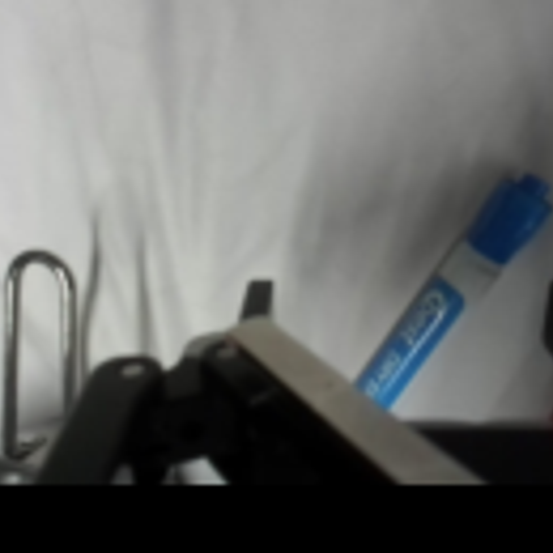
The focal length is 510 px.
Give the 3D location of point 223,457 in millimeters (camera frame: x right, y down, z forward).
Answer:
(-11, 37, 110)

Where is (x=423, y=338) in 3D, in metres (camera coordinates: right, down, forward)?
(0.050, 0.021, 0.176)

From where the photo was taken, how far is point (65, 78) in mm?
195

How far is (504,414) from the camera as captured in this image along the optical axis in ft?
0.604

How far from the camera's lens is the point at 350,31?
160 millimetres

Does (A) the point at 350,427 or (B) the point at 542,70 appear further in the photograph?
(B) the point at 542,70

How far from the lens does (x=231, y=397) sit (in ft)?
0.336

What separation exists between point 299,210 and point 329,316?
0.041 m

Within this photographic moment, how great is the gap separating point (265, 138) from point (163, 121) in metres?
0.040

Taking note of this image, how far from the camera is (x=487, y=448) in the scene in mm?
84

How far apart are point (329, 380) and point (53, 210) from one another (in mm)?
165

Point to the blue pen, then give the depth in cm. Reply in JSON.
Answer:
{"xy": [461, 282], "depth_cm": 16.9}

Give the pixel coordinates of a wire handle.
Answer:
[36,346]

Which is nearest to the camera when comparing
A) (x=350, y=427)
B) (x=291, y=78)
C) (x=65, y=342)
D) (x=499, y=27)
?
(x=350, y=427)

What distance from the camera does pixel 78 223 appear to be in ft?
0.698

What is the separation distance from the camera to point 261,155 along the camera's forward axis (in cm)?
18.2

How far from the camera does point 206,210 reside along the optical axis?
194 mm

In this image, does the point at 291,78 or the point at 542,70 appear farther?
the point at 291,78

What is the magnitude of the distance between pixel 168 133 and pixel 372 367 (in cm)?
11.4
